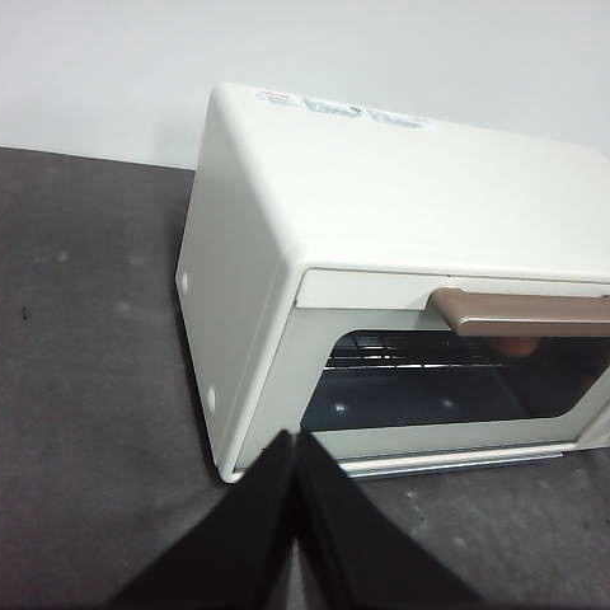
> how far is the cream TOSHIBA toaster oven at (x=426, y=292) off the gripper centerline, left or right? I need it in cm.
Looks like 6.6 cm right.
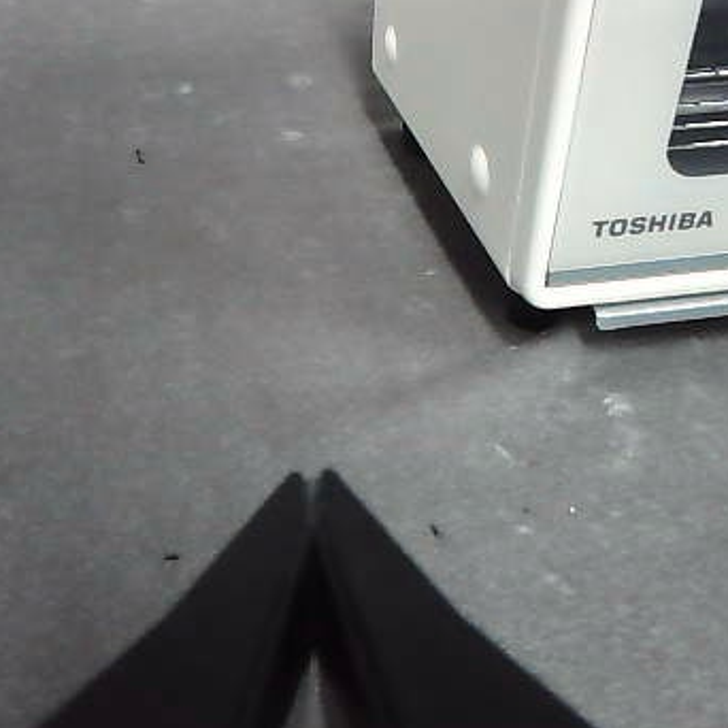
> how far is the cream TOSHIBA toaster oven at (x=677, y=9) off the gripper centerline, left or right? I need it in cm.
Looks like 9.9 cm right.
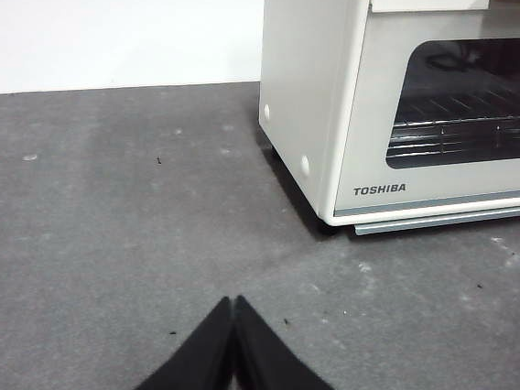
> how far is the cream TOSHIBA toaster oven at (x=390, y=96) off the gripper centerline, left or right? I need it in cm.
Looks like 9.9 cm right.
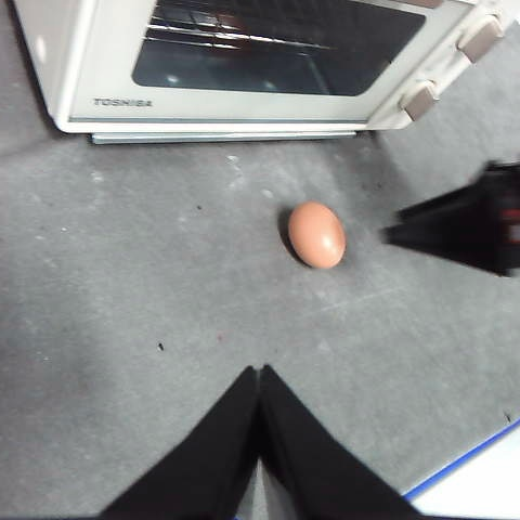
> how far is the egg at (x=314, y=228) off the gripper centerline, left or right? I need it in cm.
Looks like 4.5 cm right.
